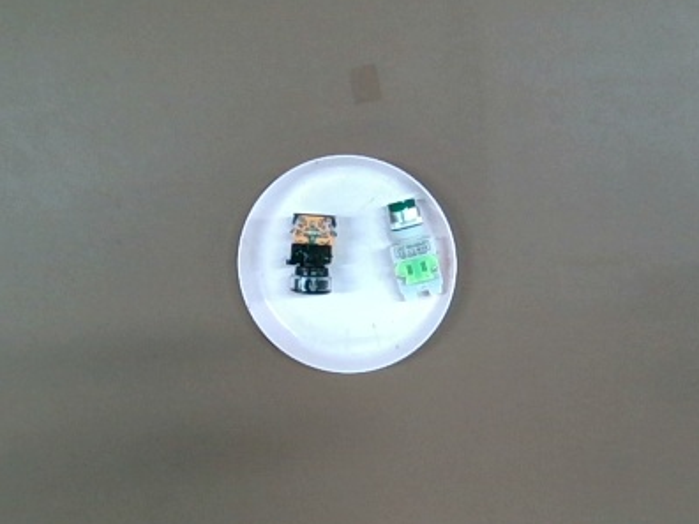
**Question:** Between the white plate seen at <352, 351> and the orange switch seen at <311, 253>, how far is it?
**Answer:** 9.6 centimetres

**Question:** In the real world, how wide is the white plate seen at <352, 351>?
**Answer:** 18.7 centimetres

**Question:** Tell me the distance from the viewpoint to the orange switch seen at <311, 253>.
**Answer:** 57.1 centimetres

